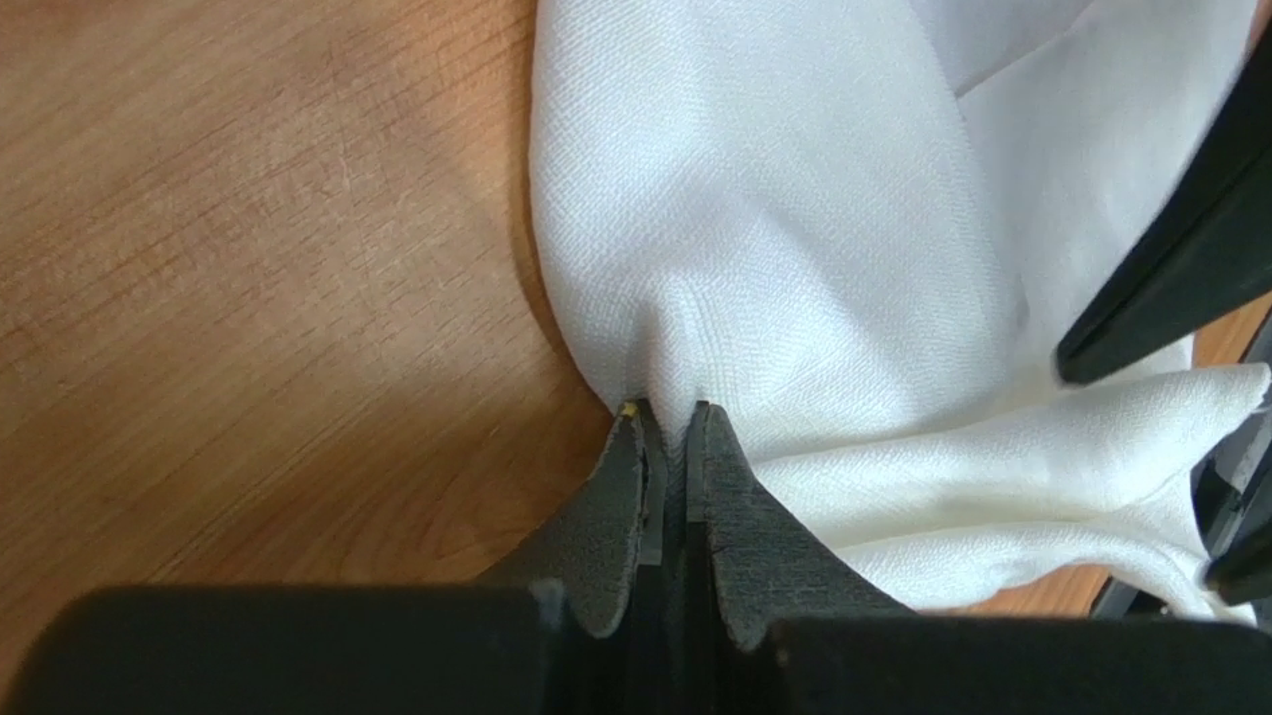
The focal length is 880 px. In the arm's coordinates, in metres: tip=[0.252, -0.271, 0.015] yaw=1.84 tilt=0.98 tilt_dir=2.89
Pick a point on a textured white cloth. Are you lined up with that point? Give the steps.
Textured white cloth: at (893, 24)
Where the gripper would land if lowered straight down: (646, 420)
Gap right in the image ≈ 0.053 m
Gap up in the image ≈ 0.077 m
Image right, in the arm's axes = (cos(yaw), sin(yaw)) = (cos(1.84), sin(1.84)) = (-0.266, 0.964)
Image up, in the arm's axes = (-sin(yaw), cos(yaw)) = (-0.964, -0.266)
Move = gap right × image right + gap up × image up = 0.053 × (-0.266, 0.964) + 0.077 × (-0.964, -0.266) = (-0.088, 0.031) m
New position = tip + move = (0.252, -0.271) + (-0.088, 0.031) = (0.164, -0.240) m
Distance to move = √((-0.088)² + 0.031²) = 0.093 m
Lined up (within 0.02 m)? 0.093 ≥ 0.02, so no
